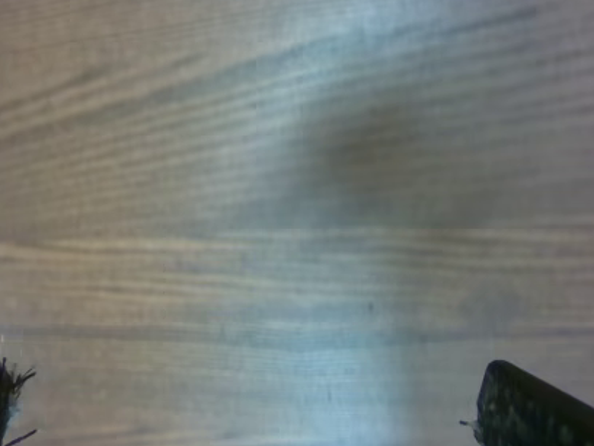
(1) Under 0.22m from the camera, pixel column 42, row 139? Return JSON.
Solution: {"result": false}
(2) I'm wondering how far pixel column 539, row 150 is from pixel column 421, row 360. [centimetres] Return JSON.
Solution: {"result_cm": 15.4}
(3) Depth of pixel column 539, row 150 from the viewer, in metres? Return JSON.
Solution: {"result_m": 0.285}
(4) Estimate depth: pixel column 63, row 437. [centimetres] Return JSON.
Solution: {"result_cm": 40.0}
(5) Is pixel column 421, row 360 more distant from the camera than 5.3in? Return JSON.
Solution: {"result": true}
